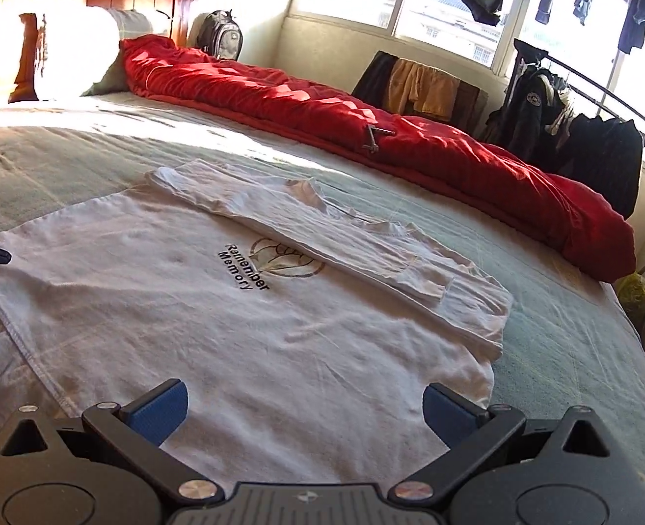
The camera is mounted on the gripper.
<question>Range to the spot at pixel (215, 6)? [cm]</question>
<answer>Approx. 168.0 centimetres</answer>
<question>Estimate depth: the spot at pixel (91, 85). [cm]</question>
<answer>Approx. 101.1 centimetres</answer>
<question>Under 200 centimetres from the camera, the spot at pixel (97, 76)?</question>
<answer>Yes</answer>
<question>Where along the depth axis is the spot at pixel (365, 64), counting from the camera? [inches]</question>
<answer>Approx. 90.7 inches</answer>
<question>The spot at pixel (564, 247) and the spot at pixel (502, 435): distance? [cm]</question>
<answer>Approx. 89.1 centimetres</answer>
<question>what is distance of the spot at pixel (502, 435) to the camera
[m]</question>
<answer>Approx. 0.070 metres</answer>
